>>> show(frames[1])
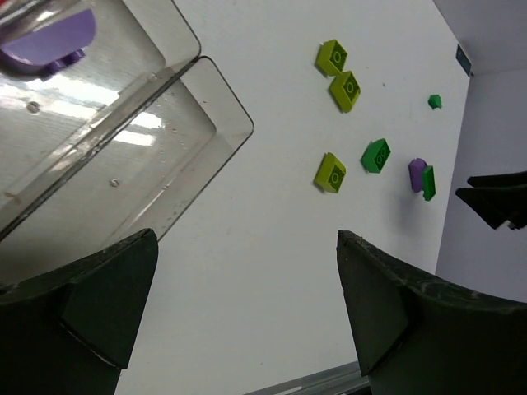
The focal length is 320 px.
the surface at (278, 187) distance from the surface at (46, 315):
13.5 inches
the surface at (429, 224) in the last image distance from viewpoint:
28.8 inches
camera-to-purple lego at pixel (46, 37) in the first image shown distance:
8.1 inches
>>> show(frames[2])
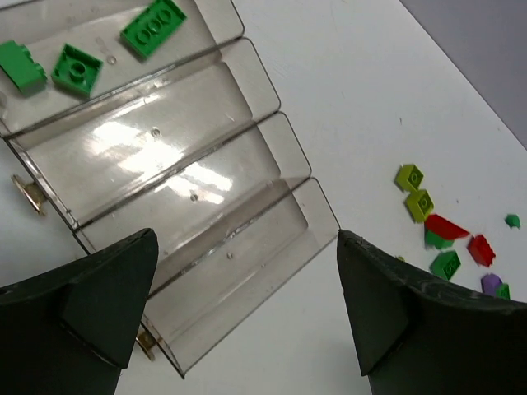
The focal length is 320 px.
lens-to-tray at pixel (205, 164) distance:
14.1 inches
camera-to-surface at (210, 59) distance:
14.1 inches
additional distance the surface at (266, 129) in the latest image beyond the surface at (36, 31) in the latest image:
4.5 inches
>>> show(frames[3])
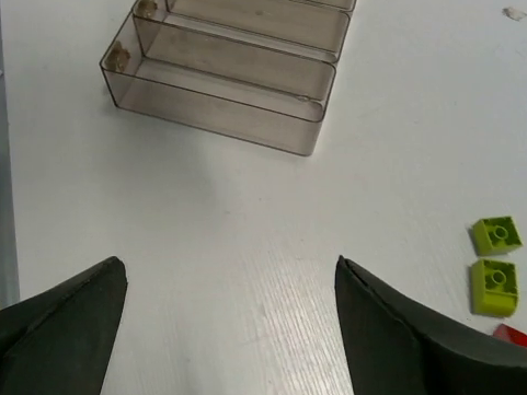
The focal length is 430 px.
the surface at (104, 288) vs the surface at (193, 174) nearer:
the surface at (104, 288)
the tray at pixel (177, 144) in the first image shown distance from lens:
12.2 inches
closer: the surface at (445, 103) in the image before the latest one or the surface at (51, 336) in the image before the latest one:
the surface at (51, 336) in the image before the latest one
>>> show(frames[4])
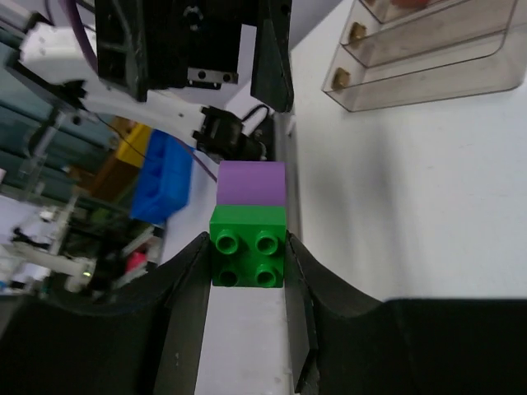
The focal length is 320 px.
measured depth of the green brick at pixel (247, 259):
5.3 inches
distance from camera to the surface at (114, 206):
128.6 inches
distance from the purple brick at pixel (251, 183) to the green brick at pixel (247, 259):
1.5 inches
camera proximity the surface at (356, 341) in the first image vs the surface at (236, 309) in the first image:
the surface at (356, 341) in the first image
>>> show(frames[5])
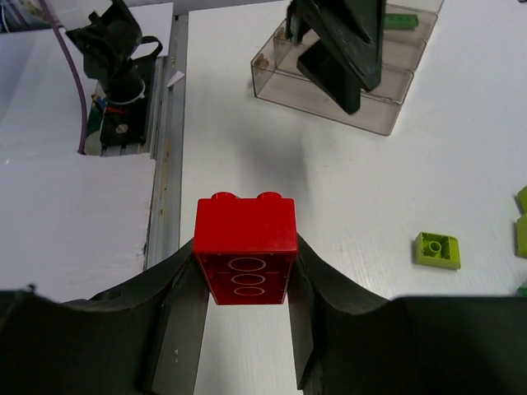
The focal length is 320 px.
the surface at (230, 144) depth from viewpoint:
19.1 inches
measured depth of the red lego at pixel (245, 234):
3.9 inches
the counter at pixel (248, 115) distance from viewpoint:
20.3 inches
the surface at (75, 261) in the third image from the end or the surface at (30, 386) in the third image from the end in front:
the surface at (30, 386) in the third image from the end
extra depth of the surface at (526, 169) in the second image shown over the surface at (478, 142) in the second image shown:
3.7 inches
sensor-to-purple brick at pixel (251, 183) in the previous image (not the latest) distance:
6.0 inches
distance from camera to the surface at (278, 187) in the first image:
15.9 inches
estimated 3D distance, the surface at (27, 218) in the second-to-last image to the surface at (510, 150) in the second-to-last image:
137.9 inches
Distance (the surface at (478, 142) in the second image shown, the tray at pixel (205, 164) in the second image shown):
22.0 inches
